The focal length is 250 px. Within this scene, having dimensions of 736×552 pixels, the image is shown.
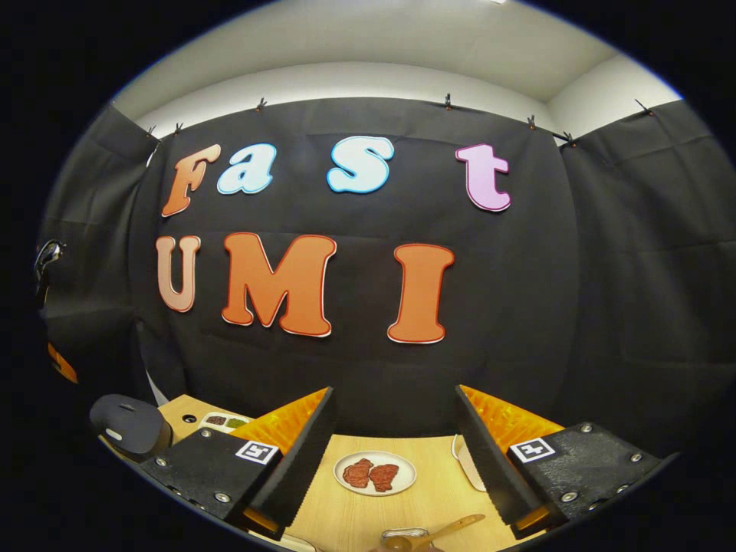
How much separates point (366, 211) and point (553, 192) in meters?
0.67

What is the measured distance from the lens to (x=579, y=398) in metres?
0.47

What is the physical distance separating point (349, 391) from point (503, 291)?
55.9 centimetres

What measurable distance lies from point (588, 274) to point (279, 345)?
3.336 feet

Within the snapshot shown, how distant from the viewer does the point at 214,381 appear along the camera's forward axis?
26.94 inches

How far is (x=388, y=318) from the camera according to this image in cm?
65.1

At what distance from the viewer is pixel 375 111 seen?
2.243 ft

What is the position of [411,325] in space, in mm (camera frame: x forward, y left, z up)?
(647, -116, -152)

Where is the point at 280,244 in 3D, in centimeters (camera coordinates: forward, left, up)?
(66.7, 25.2, 10.3)

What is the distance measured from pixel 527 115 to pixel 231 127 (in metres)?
1.29

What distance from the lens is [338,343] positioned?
65.5 centimetres

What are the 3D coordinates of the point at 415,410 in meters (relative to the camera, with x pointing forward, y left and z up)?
(0.629, -0.134, -0.461)

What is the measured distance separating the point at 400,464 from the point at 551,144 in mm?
1355

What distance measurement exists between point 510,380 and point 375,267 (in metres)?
0.58

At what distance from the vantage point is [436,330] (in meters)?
0.64

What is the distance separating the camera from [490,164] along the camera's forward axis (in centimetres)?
65.6

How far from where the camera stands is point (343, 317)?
25.83 inches

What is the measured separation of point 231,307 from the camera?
2.197 feet
